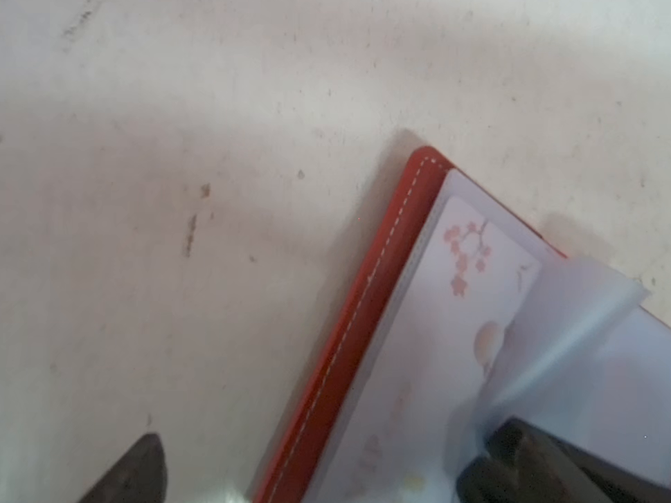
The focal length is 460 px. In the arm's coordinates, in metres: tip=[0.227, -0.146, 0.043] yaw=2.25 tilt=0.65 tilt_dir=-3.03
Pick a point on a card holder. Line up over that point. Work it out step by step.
Card holder: at (339, 381)
Going straight down, the gripper lands at: (293, 414)
Gap right in the picture ≈ 0.011 m
Gap up in the picture ≈ 0.008 m
Picture right, in the arm's axes = (cos(yaw), sin(yaw)) = (cos(2.25), sin(2.25)) = (-0.628, 0.778)
Picture up, in the arm's axes = (-sin(yaw), cos(yaw)) = (-0.778, -0.628)
Move = gap right * picture right + gap up * picture up = 0.011 * (-0.628, 0.778) + 0.008 * (-0.778, -0.628) = (-0.013, 0.004) m
Goal = tip + move = (0.227, -0.146) + (-0.013, 0.004) = (0.214, -0.142) m
Distance to move = sqrt((-0.013)^2 + 0.004^2) = 0.014 m
Already lined up (within 0.02 m)? 0.014 < 0.02, so yes
